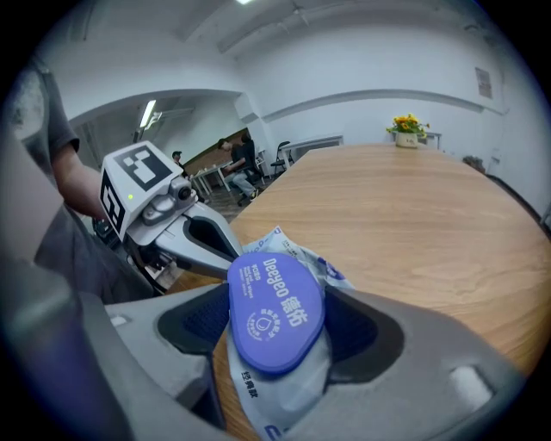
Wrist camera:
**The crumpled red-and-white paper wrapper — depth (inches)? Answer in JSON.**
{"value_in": null}

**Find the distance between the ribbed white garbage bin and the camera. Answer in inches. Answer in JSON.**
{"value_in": null}

